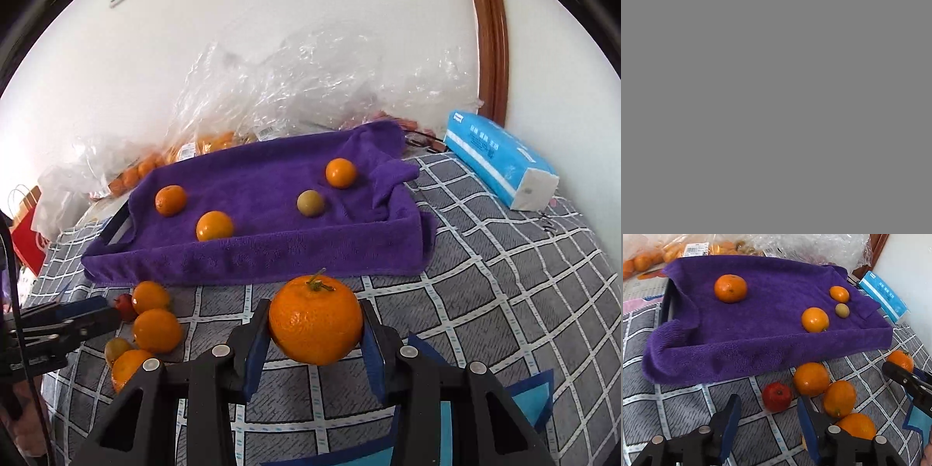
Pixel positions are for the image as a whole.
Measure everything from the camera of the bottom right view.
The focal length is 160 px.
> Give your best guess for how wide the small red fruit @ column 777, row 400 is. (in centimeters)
approx. 2.4 cm
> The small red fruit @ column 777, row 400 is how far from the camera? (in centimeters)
approx. 11.8 cm
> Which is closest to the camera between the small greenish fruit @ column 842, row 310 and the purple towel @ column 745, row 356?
the purple towel
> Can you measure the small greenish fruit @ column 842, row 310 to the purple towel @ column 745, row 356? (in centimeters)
approx. 18.8 cm
